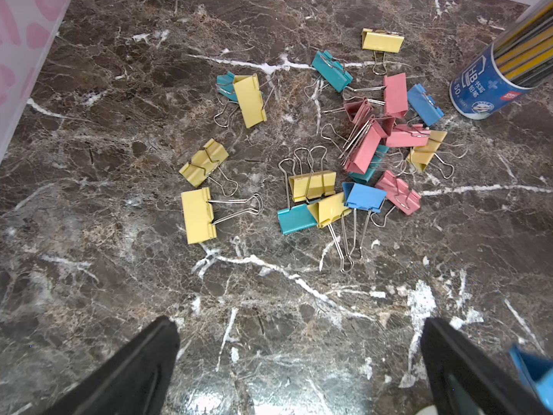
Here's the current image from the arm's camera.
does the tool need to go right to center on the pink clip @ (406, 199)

yes

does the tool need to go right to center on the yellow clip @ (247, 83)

no

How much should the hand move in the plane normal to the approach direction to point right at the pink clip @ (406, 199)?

right 12.4 cm, then down 6.2 cm

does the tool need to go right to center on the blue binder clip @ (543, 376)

yes

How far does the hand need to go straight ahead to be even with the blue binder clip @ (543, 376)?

2.3 cm

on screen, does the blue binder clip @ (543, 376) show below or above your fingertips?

below

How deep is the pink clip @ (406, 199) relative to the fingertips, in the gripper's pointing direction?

19.6 cm

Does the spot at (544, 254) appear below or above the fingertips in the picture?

above

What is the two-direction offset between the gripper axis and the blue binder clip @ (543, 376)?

right 14.0 cm, then down 7.1 cm

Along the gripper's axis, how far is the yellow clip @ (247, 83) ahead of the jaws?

22.4 cm

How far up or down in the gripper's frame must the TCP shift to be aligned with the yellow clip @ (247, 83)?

up 5.3 cm

